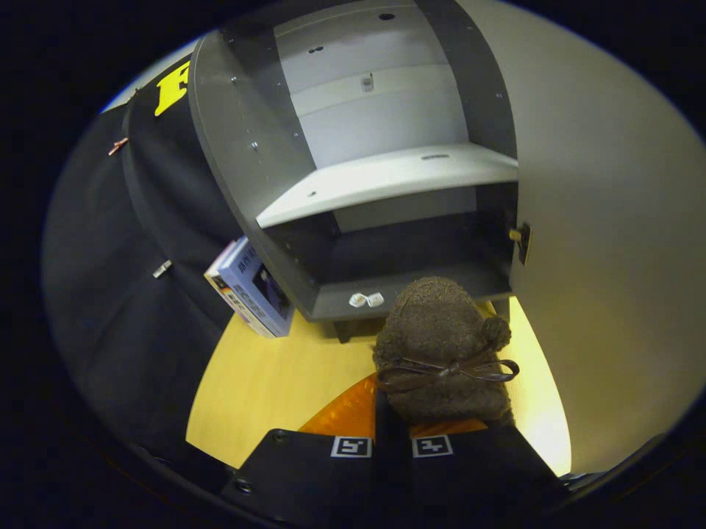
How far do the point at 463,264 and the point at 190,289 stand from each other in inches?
36.18

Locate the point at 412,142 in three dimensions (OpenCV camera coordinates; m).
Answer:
(0.111, -0.289, 0.426)

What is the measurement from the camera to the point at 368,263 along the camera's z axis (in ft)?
1.640

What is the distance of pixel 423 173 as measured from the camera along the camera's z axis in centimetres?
26.1

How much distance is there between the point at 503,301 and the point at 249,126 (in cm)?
54.9

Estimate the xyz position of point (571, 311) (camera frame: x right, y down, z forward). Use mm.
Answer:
(207, 50, 156)

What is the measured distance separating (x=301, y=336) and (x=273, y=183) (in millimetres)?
410

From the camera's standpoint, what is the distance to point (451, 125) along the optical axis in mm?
382

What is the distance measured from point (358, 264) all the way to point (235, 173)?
12.72 inches

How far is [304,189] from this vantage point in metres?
0.354

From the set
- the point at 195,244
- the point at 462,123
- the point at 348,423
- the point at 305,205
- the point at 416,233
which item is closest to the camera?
the point at 348,423

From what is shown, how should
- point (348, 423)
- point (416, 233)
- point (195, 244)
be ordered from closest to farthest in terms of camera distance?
point (348, 423) → point (416, 233) → point (195, 244)

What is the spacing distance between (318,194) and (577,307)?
13.13 inches

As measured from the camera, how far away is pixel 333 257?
56.1 cm

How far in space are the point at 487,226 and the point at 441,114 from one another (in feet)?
0.946

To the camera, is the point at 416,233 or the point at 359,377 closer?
the point at 359,377

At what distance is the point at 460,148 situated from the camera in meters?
0.346

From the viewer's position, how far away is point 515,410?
25.0 centimetres

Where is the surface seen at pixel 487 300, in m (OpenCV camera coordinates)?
(0.207, 0.063, 0.328)

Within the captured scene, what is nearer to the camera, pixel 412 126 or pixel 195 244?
pixel 412 126

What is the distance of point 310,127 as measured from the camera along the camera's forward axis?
0.435 m

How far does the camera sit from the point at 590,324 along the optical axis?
12.5 cm

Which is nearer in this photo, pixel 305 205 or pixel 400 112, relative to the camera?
pixel 305 205
